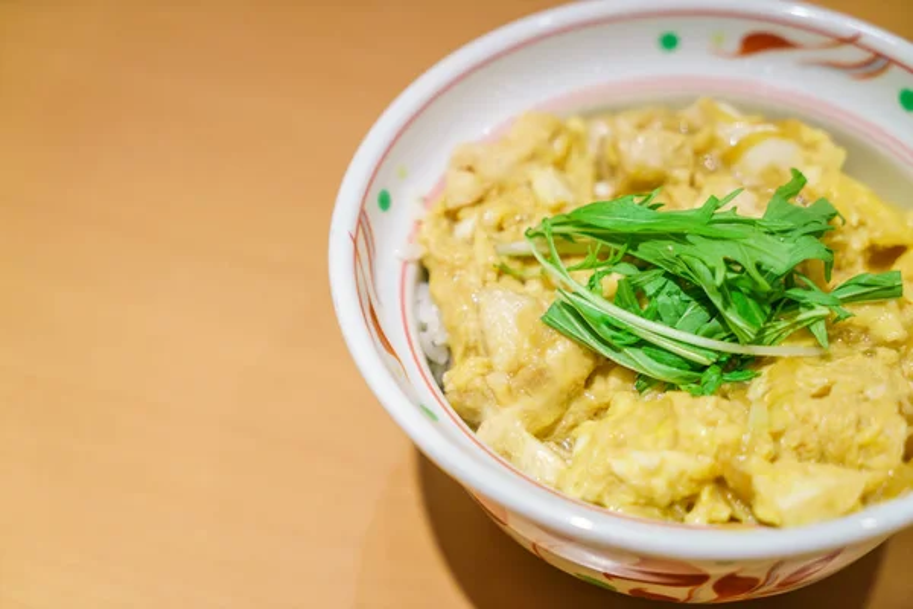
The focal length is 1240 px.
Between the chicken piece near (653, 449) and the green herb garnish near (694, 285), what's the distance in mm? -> About 42 millimetres, straight-line.
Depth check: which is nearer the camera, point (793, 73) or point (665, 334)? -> Point (665, 334) is nearer the lens.
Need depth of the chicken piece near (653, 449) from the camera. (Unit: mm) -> That's 238 millimetres.
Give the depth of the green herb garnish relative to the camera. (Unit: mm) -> The camera is 262 millimetres from the green herb garnish.
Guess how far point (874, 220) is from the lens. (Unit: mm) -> Approximately 275 millimetres.
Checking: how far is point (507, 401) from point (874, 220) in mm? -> Roughly 93 millimetres in a straight line.
